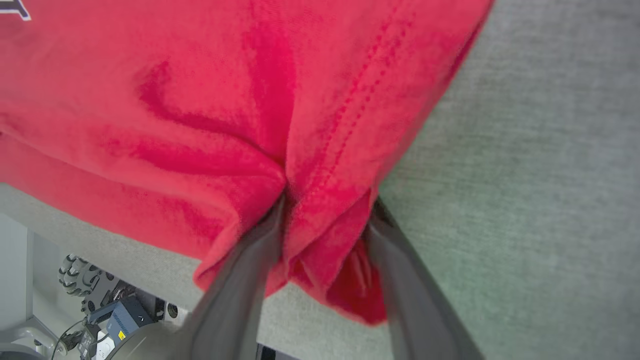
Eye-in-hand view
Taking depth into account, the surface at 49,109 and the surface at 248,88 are 14 centimetres apart.
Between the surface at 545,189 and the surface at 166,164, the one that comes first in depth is the surface at 545,189.
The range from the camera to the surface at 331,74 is 8 centimetres.
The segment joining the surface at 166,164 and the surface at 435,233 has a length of 12 centimetres.
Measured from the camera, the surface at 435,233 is 9 centimetres away.
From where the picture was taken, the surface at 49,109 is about 14 centimetres away.
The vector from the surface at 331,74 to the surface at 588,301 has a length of 12 centimetres.
